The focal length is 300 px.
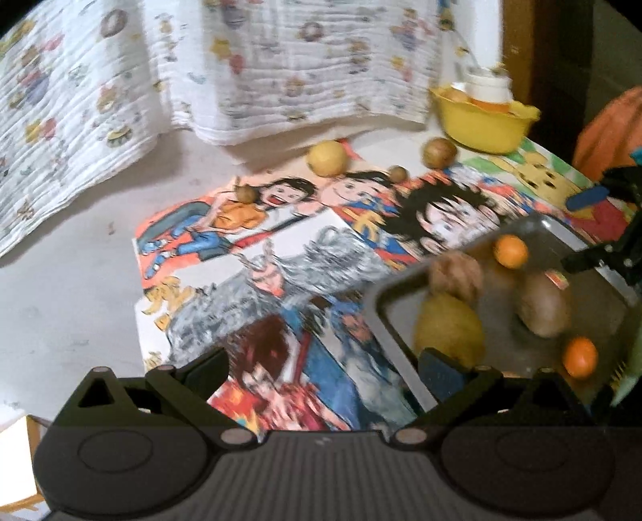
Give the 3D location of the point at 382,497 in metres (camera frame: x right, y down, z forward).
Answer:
(0.010, 0.039, 0.041)

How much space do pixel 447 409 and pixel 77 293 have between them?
532 mm

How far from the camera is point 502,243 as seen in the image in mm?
266

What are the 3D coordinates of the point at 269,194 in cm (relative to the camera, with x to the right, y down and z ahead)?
(-7.8, -12.0, 41.3)

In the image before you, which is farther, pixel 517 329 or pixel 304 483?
pixel 517 329

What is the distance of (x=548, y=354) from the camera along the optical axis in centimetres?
20.2

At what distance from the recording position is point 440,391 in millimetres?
108

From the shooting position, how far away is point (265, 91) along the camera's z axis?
32.4 centimetres

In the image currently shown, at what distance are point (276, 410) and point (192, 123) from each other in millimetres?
328

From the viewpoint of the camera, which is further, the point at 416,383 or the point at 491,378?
the point at 416,383

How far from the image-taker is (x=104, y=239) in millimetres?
356

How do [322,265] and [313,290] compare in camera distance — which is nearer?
[313,290]

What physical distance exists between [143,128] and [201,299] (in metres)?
0.224

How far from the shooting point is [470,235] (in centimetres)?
31.6

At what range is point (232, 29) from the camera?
24.1 centimetres

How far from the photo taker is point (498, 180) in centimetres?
40.3

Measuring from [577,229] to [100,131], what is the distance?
24.94 inches
